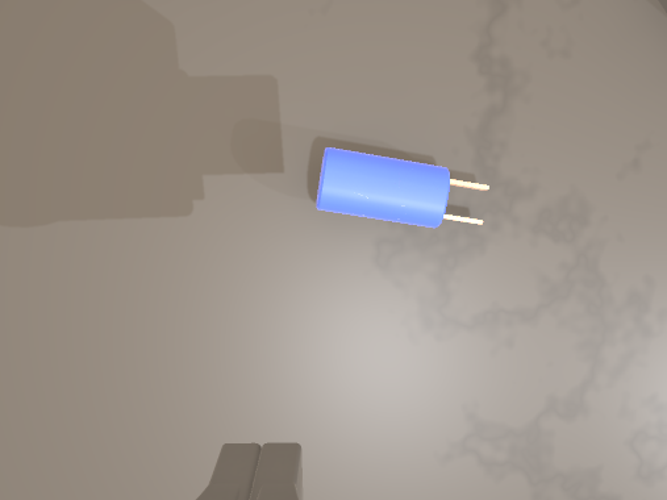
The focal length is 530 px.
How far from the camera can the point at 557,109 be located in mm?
204

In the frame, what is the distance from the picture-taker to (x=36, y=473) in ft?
0.660

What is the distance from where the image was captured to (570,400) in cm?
21.4

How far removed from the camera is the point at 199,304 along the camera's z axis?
0.200 m

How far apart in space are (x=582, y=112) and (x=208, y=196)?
0.481 ft

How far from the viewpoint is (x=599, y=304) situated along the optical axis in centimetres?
21.2

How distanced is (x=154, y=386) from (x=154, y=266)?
0.149 ft

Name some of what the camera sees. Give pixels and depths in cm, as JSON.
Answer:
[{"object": "plug", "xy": [387, 188], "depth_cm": 18.2}]

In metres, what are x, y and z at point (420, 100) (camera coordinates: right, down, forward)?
(0.033, -0.056, 0.200)

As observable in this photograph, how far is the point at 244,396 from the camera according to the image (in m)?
0.204

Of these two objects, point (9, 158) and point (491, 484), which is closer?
point (9, 158)

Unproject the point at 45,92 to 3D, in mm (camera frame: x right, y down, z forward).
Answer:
(-100, -55, 191)

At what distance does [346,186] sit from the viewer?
181mm

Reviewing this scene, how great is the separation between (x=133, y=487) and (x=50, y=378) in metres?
0.052

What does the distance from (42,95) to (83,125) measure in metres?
0.017

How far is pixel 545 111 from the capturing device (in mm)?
204
